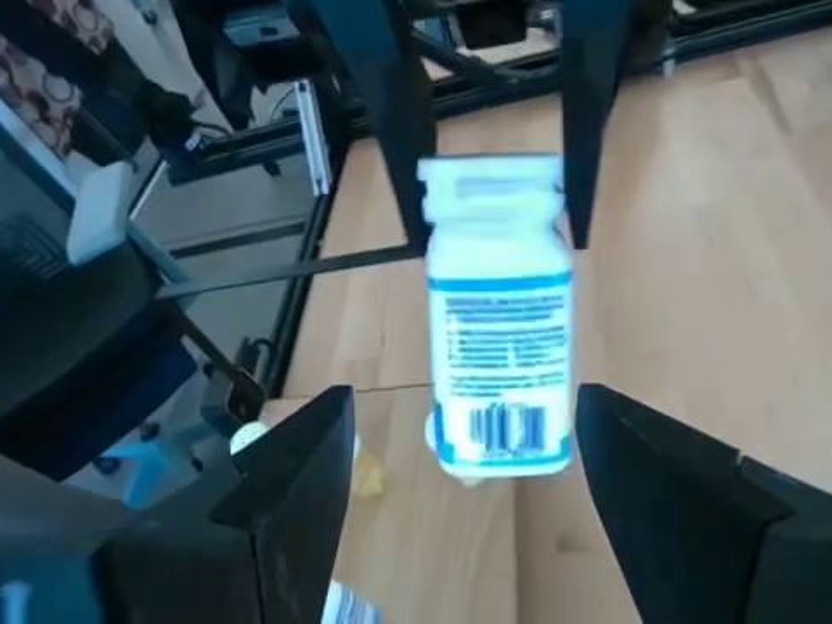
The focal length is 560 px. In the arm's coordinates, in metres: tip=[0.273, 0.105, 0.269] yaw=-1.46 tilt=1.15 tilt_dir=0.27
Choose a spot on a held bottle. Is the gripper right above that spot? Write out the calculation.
Held bottle: pixel (500, 321)
Spot straight below the gripper: below the picture
Offset right in the picture ≈ 0.004 m
Offset up in the picture ≈ 0.030 m
Picture right, in the arm's axes = (cos(yaw), sin(yaw)) = (cos(-1.46), sin(-1.46)) = (0.111, -0.994)
Picture up, in the arm's axes = (-sin(yaw), cos(yaw)) = (0.994, 0.111)
Move = offset right × picture right + offset up × picture up = 0.004 × (0.111, -0.994) + 0.030 × (0.994, 0.111) = (0.030, -0.001) m
New position = tip + move = (0.273, 0.105) + (0.030, -0.001) = (0.303, 0.104) m
Length of the move = √(0.030² + (-0.001)²) = 0.030 m
Lined up (within 0.02 m)? 0.030 ≥ 0.02, so no
